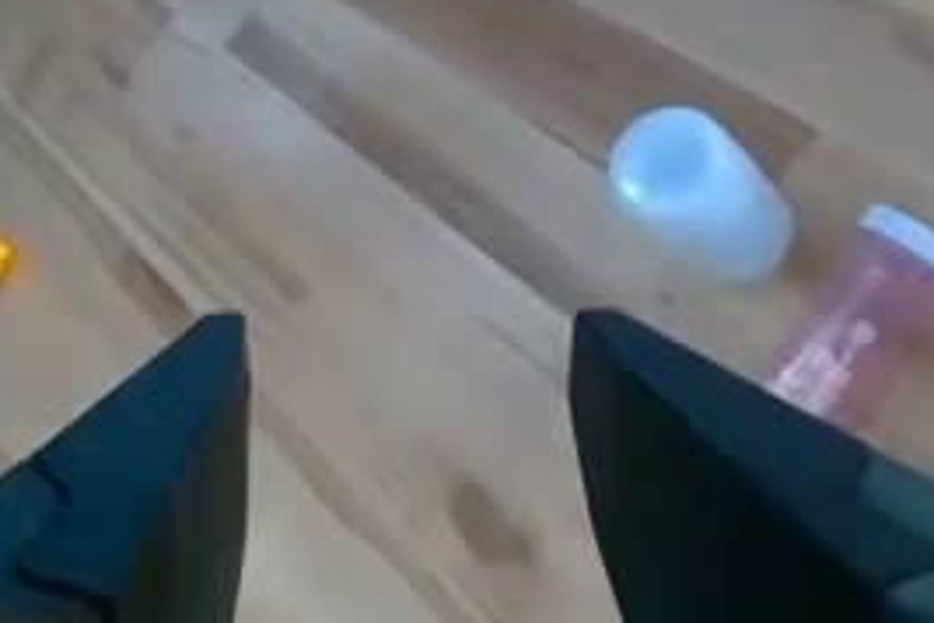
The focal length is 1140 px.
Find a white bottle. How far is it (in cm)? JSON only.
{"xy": [697, 194], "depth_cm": 28.1}
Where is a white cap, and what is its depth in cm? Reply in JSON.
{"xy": [893, 225], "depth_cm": 28.7}
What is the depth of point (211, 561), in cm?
8.4
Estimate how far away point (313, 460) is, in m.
0.388
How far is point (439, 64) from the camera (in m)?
0.416
